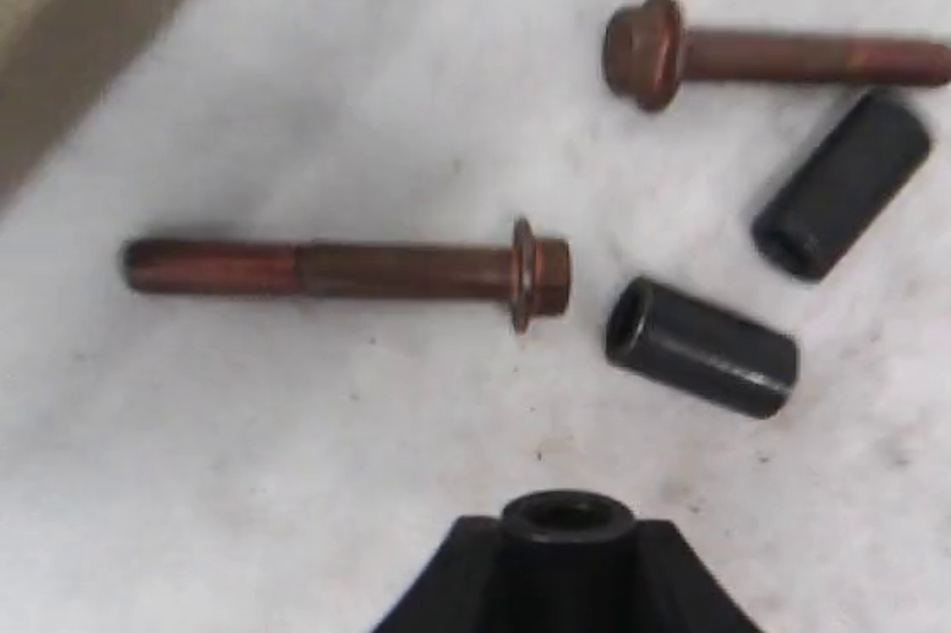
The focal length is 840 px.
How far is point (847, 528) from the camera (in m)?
0.169
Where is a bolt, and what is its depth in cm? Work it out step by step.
Pixel: (530, 275)
Edges: (168, 238), (570, 280)
Size in the image = √((570 - 168)² + (280 - 238)²) = 404 px
Physical size ≈ 6.5 cm
Depth = focal length · physical size / size in the image = 840 · 6.5 / 404 = 13.5 cm
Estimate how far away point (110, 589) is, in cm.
14.3
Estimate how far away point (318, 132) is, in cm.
14.2
